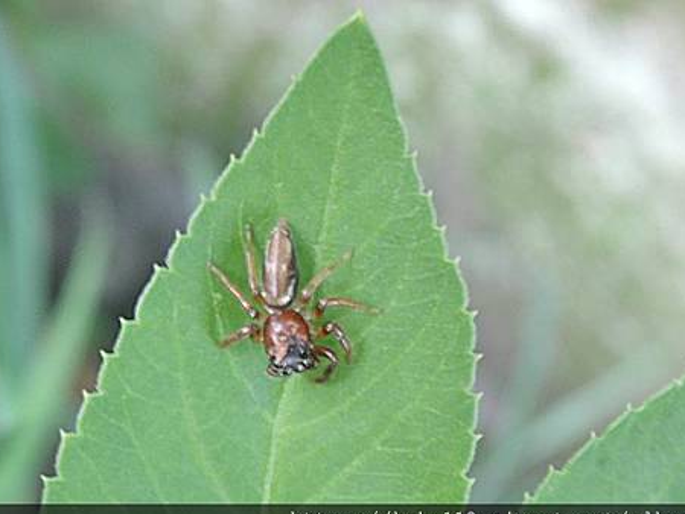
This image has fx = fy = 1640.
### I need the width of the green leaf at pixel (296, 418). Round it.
2 cm

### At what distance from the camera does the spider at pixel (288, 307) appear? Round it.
8 cm

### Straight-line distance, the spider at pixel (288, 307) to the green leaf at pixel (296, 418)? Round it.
1 cm

